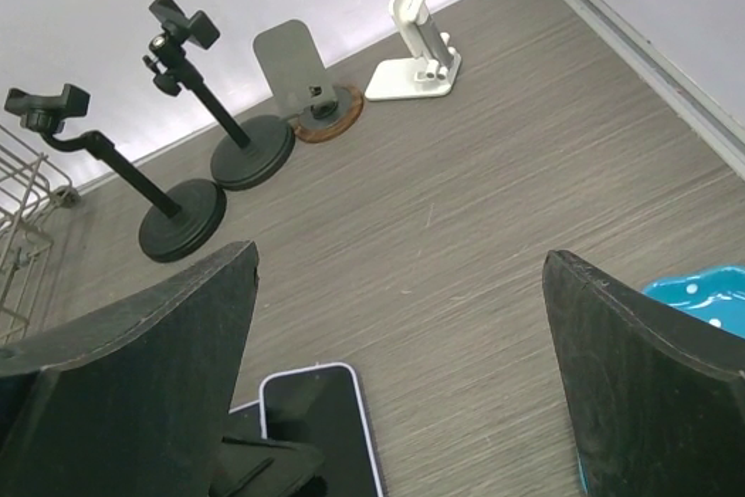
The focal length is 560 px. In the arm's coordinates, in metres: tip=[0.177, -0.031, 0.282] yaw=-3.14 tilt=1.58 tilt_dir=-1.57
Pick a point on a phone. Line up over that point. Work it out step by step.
Phone: pixel (312, 406)
Spot straight below the gripper: (571, 492)
Error right in the picture ≈ -0.183 m
Error up in the picture ≈ 0.071 m
Picture right, in the arm's axes = (cos(yaw), sin(yaw)) = (cos(-3.14), sin(-3.14)) = (-1.000, -0.002)
Picture up, in the arm's axes = (-sin(yaw), cos(yaw)) = (0.002, -1.000)
Move = error right × picture right + error up × picture up = -0.183 × (-1.000, -0.002) + 0.071 × (0.002, -1.000) = (0.183, -0.071) m
Target = tip + move = (0.177, -0.031) + (0.183, -0.071) = (0.360, -0.102) m
Length of the move = √(0.183² + (-0.071)²) = 0.196 m
Lined up before the move (within 0.02 m)? 0.196 ≥ 0.02, so no
